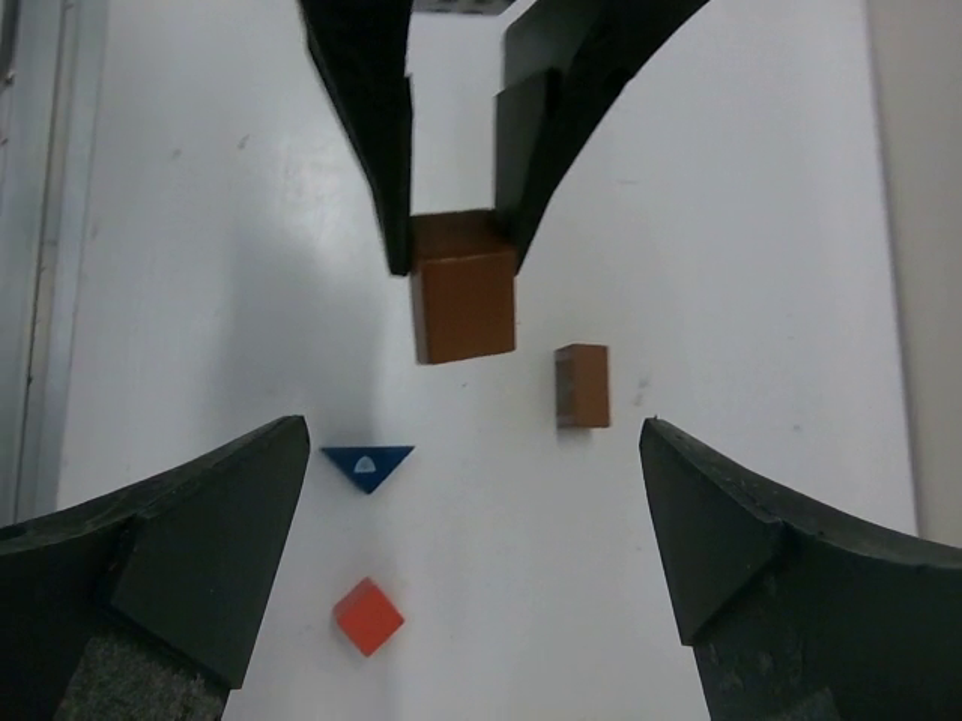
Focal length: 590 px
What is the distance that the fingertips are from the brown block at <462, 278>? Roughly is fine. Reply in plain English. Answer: Straight-line range from the fingertips to the brown block at <462, 278>: 2 inches.
